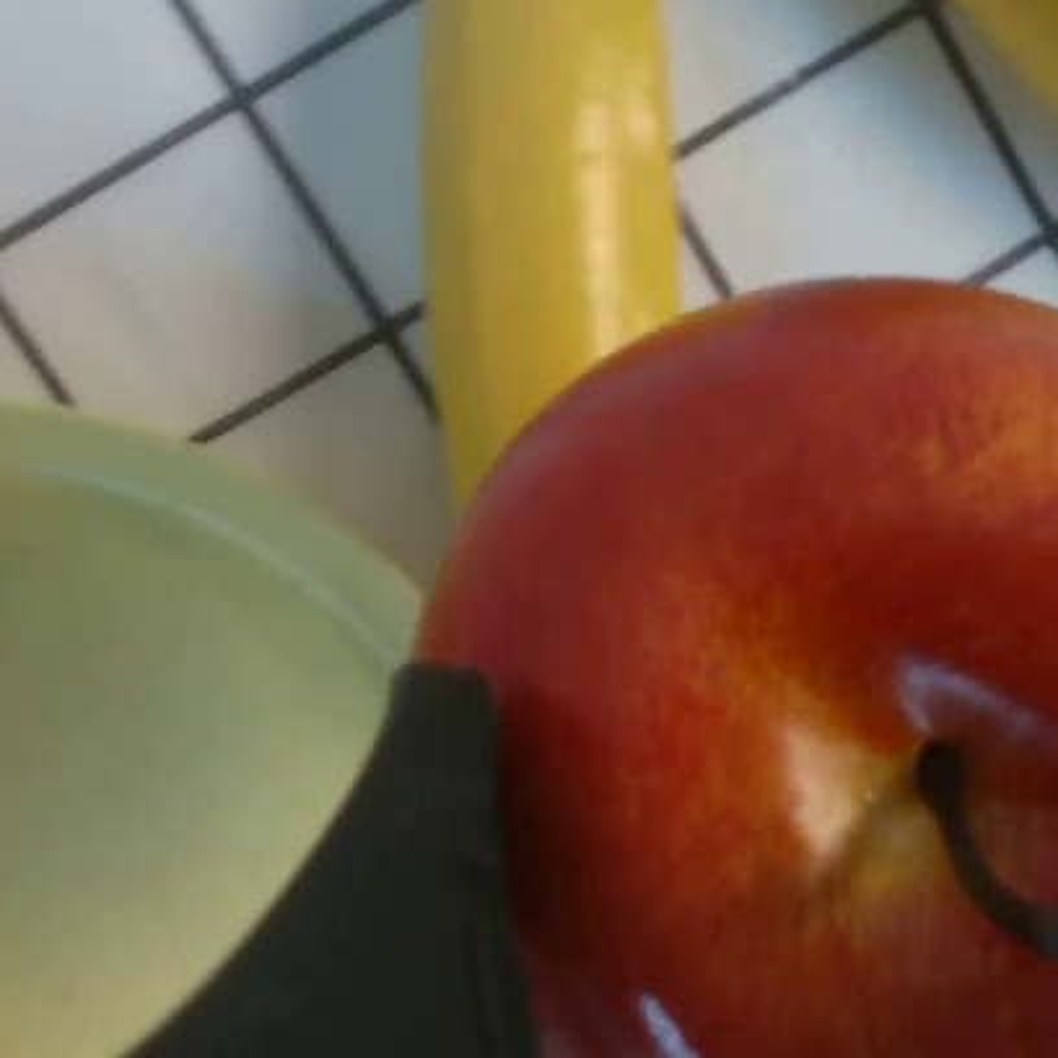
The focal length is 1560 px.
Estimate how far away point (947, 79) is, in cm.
24.9
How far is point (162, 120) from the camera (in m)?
0.251
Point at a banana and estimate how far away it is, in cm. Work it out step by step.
Location: (553, 252)
Endpoints: (422, 160), (670, 145)
Span in pixels = sqrt((670 - 422)^2 + (160 - 145)^2) = 248 px
Real span ≈ 3.3 cm
Depth = focal length * real span / span in pixels = 1560 * 3.3 / 248 = 20.8 cm
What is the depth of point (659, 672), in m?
0.099
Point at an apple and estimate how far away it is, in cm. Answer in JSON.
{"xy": [836, 597], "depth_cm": 9.9}
